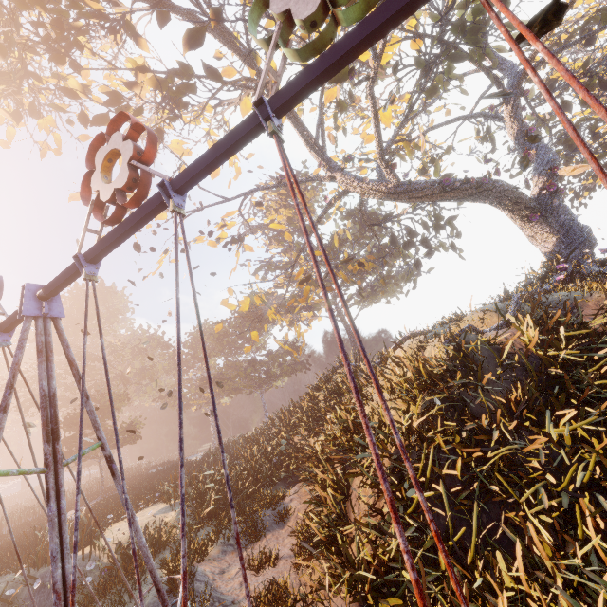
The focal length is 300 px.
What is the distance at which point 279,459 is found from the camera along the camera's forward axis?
16766 millimetres

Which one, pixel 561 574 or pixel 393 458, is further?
pixel 393 458

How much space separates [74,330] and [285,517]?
40653mm

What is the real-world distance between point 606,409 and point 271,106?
7374mm

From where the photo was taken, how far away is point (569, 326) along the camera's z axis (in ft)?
26.3

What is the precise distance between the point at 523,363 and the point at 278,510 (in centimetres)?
961

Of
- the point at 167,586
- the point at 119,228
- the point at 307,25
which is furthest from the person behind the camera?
the point at 167,586

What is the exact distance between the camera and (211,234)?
16.3m

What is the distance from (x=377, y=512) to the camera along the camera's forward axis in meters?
6.63

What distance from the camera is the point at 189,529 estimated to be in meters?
11.3

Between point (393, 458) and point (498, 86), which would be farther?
point (498, 86)

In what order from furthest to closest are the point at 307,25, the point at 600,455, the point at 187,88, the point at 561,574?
the point at 187,88, the point at 600,455, the point at 561,574, the point at 307,25

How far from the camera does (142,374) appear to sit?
133ft

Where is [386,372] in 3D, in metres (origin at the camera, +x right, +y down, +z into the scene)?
(3.56, 2.95, 13.01)

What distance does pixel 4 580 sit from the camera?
11.1 m

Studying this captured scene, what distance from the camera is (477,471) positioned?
598 centimetres

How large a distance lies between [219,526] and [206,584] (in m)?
4.27

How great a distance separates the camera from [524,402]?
6.11 meters

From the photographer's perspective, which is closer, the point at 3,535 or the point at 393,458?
the point at 393,458

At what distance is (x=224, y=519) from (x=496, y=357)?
11353 millimetres

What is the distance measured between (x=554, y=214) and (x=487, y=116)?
699 centimetres

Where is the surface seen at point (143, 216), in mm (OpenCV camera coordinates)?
(-1503, -816, 2854)

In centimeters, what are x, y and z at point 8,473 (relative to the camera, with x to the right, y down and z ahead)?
(-280, 162, 288)
